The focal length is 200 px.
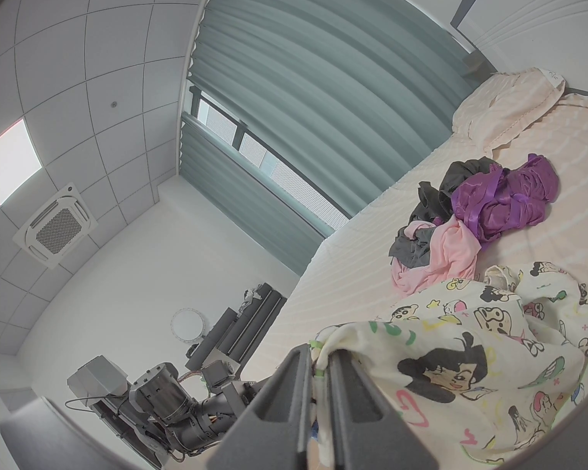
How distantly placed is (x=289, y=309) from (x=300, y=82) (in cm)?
181.8

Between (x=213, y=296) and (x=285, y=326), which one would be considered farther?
(x=213, y=296)

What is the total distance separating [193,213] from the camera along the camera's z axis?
3104 mm

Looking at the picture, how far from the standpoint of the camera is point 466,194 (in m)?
0.360

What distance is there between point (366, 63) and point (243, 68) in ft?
3.804

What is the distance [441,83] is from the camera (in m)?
0.961

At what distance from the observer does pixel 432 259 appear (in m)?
0.355

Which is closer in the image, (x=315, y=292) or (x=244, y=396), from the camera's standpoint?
(x=244, y=396)

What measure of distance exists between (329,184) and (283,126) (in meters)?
0.738

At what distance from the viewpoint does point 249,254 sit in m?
3.172

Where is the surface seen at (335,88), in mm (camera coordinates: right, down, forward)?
(304, -1163, 1347)

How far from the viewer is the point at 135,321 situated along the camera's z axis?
2.322 meters

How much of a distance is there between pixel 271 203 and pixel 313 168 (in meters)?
0.825

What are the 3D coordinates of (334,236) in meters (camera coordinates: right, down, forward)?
(0.361, 0.013, 1.746)

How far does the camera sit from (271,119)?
1.809 metres

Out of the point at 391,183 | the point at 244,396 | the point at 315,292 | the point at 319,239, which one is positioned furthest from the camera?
the point at 319,239

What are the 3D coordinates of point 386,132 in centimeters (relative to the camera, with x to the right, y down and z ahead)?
(71.4, -82.0, 136.3)

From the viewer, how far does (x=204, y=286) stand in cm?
292.7

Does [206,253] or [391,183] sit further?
[206,253]

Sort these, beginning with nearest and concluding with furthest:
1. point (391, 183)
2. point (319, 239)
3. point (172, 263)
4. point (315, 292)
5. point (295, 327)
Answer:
point (295, 327)
point (315, 292)
point (391, 183)
point (319, 239)
point (172, 263)

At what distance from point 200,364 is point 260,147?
277.6 cm

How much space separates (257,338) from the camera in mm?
2590

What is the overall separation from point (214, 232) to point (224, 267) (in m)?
0.597
